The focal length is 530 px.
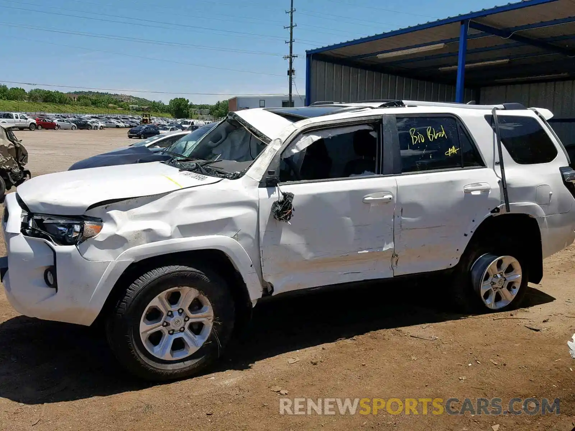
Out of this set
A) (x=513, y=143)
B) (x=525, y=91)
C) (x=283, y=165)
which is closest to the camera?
(x=283, y=165)

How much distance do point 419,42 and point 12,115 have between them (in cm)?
4705

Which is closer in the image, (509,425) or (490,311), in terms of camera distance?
(509,425)

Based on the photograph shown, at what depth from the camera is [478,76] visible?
19.6m

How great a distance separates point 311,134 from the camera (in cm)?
404

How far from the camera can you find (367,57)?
16734 millimetres

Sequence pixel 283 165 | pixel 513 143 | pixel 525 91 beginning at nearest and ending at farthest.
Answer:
pixel 283 165 → pixel 513 143 → pixel 525 91

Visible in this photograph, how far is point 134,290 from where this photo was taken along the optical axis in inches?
130

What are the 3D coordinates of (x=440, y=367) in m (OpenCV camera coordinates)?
(1.10, 1.10, 3.81)

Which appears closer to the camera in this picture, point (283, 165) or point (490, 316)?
point (283, 165)

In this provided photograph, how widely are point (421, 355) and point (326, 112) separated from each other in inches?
80.8

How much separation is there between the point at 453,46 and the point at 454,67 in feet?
10.0

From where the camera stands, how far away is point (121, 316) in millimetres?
3281

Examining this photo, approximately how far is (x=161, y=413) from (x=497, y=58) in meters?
16.0

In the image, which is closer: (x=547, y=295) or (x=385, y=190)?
(x=385, y=190)

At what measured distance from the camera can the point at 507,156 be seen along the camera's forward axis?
466 centimetres

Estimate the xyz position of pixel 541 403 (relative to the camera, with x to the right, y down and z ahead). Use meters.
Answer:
(1.63, 1.21, 3.38)

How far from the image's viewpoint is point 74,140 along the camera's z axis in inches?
1542

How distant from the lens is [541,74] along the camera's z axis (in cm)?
1875

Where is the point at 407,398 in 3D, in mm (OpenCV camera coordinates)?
(780, 1185, 3410)

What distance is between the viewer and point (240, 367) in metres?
3.81

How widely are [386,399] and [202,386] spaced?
1.22 metres

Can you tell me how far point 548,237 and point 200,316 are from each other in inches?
129
